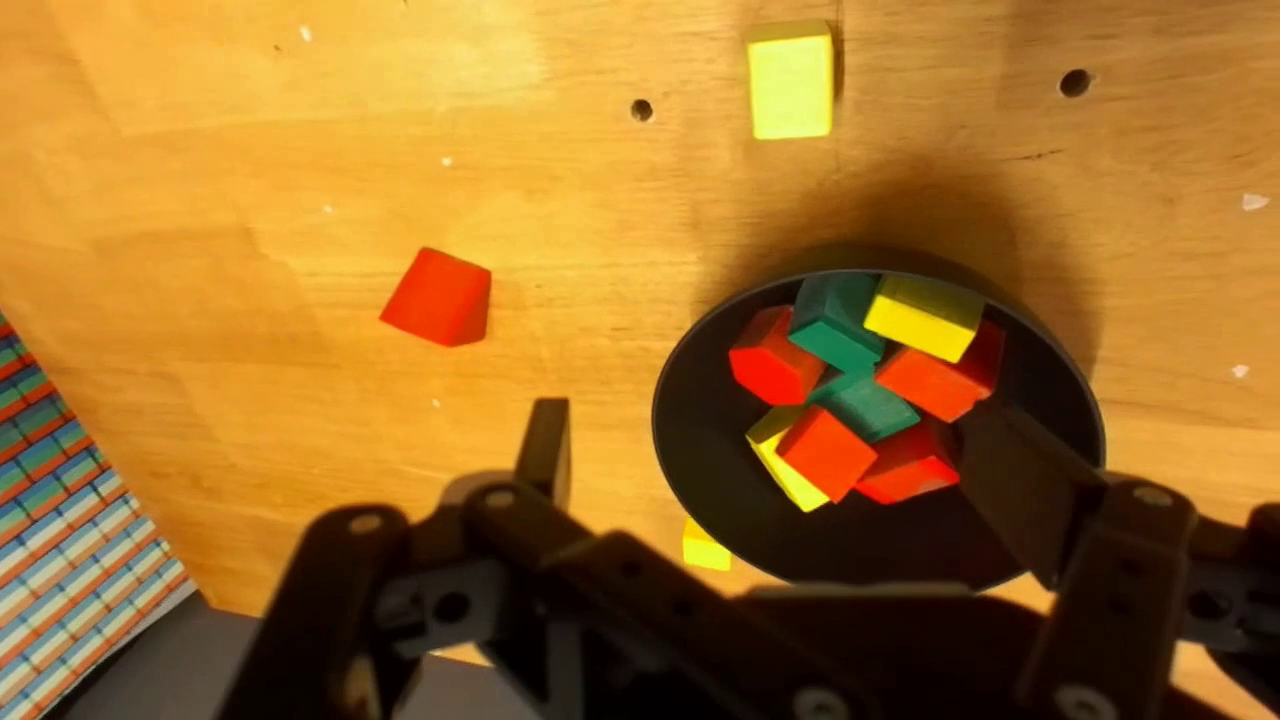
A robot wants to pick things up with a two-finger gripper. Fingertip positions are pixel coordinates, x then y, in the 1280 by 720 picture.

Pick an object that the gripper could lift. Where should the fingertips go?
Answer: [[396, 251], [496, 348]]

